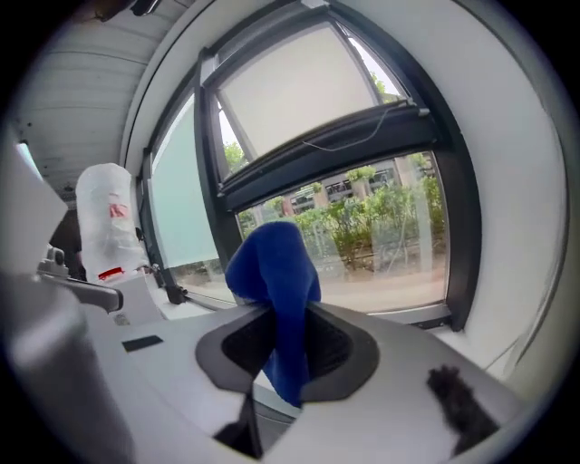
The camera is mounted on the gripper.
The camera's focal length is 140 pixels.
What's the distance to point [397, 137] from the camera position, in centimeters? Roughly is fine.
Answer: Estimated at 27 centimeters.
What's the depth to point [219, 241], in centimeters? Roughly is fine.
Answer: Around 59 centimeters.
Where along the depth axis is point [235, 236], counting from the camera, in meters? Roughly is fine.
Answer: Estimated at 0.65 meters.
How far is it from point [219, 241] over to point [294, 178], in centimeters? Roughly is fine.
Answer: 44 centimeters
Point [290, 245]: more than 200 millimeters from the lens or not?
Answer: no
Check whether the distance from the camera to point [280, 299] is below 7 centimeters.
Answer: no
